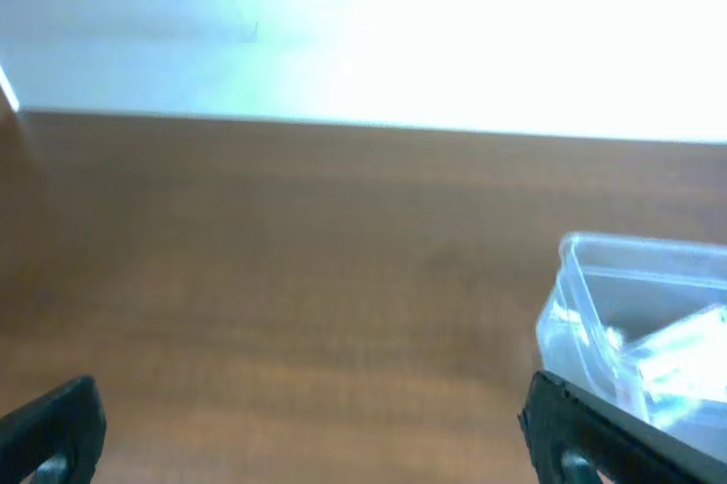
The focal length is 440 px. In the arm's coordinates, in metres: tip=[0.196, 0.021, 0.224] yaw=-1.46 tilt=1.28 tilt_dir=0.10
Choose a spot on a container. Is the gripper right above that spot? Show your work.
Container: at (572, 303)
Going straight down, the gripper lands: below the image
Error right in the image: about 0.181 m
Error up in the image: about 0.148 m
Image right, in the arm's axes = (cos(yaw), sin(yaw)) = (cos(-1.46), sin(-1.46)) = (0.111, -0.994)
Image up, in the arm's axes = (-sin(yaw), cos(yaw)) = (0.994, 0.111)
Move = error right * image right + error up * image up = 0.181 * (0.111, -0.994) + 0.148 * (0.994, 0.111) = (0.167, -0.163) m
Target = tip + move = (0.196, 0.021) + (0.167, -0.163) = (0.363, -0.142) m
Distance to move = sqrt(0.167^2 + (-0.163)^2) = 0.233 m
Lined up (within 0.02 m)? 0.233 >= 0.02, so no
